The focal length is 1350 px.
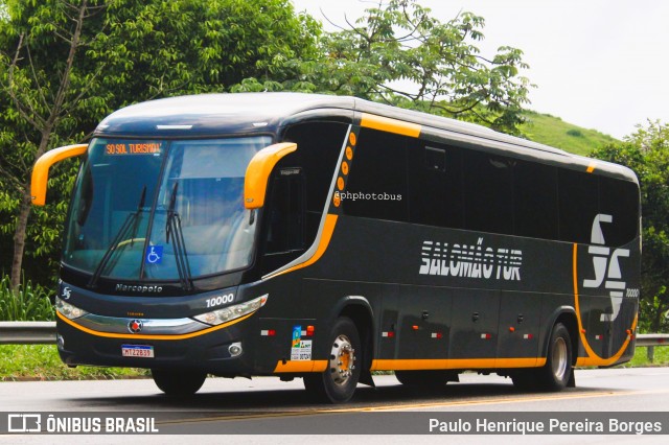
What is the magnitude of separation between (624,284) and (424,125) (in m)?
7.21

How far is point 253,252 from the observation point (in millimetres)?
13680

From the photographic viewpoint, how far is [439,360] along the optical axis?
17.3 meters

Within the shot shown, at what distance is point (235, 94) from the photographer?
15.5m

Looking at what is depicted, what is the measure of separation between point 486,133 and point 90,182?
6596mm

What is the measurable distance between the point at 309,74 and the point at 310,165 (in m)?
19.3

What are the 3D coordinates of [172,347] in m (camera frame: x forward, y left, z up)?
(13.41, 1.60, -1.24)

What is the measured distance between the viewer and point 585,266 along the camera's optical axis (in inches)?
840

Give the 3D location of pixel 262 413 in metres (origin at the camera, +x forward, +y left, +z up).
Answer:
(13.65, 0.72, -1.93)

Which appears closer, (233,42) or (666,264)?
(233,42)

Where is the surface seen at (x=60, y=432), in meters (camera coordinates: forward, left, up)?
(10.88, 2.21, -1.70)

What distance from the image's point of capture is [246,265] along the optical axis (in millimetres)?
13609

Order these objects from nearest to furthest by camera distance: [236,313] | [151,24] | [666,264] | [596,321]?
[236,313], [596,321], [151,24], [666,264]

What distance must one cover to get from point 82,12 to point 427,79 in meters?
12.7

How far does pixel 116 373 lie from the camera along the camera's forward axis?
62.1ft

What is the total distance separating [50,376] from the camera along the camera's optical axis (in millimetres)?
17969

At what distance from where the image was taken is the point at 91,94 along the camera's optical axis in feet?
105

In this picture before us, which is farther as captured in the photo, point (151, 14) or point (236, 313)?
point (151, 14)

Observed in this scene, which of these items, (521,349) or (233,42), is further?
(233,42)

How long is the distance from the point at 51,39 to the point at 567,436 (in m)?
23.0

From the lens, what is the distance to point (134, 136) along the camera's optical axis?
14.3 meters

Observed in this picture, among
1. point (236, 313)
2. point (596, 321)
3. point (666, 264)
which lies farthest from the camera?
point (666, 264)

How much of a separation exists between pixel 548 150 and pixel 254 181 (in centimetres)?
891
